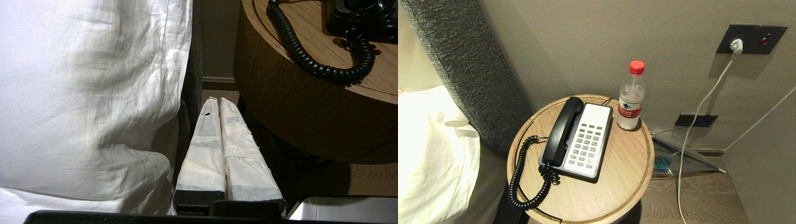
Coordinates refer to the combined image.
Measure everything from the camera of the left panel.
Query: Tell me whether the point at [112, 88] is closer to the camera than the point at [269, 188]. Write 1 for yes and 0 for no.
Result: 0
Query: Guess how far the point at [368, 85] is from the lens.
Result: 221 mm
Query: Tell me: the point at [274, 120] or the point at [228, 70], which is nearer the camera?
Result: the point at [274, 120]
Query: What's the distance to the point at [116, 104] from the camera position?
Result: 198 mm
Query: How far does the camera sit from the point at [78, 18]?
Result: 185 mm
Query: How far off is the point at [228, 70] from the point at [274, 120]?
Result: 611 mm
